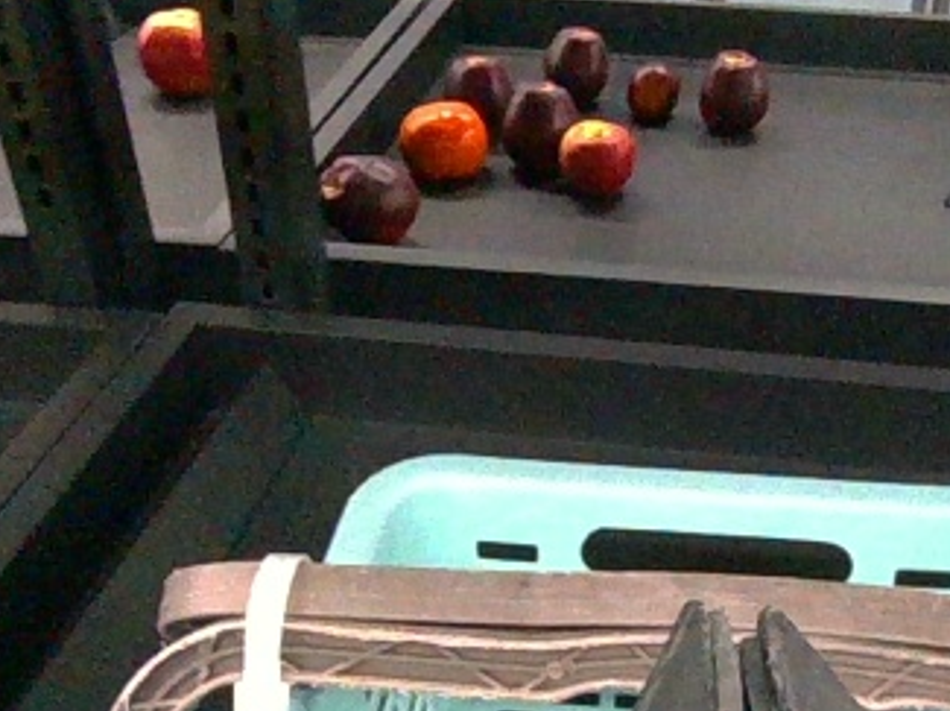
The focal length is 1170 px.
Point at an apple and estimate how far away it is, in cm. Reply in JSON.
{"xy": [597, 150], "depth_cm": 113.6}
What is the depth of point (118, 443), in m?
0.698
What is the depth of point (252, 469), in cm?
75.4
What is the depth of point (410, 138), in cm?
115.2
